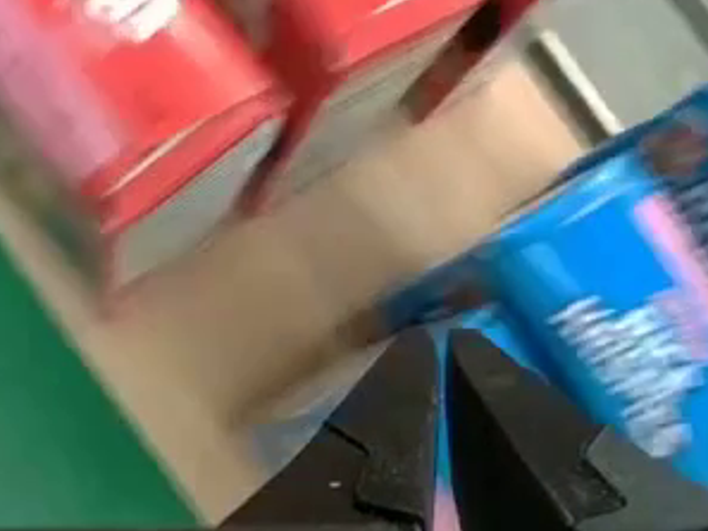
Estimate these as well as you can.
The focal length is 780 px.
* **sensor-to-point at (x=165, y=191) distance:** 13.5cm.
* **sensor-to-point at (x=609, y=277) distance:** 14.6cm.
* **sensor-to-point at (x=506, y=27) distance:** 21.7cm.
* **sensor-to-point at (x=692, y=220) distance:** 20.2cm.
* **sensor-to-point at (x=401, y=148) distance:** 28.1cm.
* **sensor-to-point at (x=263, y=284) distance:** 25.7cm.
* **camera range to the point at (x=451, y=448):** 10.0cm.
